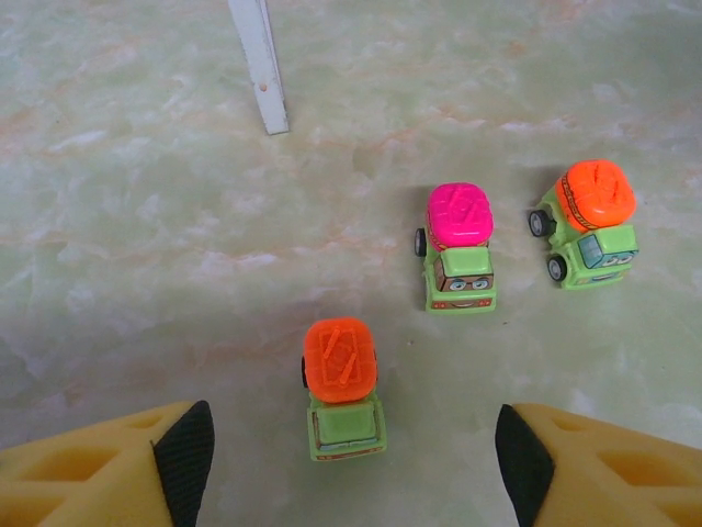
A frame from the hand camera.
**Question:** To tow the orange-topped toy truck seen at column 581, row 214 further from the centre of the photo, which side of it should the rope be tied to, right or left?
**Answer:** right

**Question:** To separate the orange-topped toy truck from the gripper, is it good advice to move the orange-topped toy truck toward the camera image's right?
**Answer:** yes

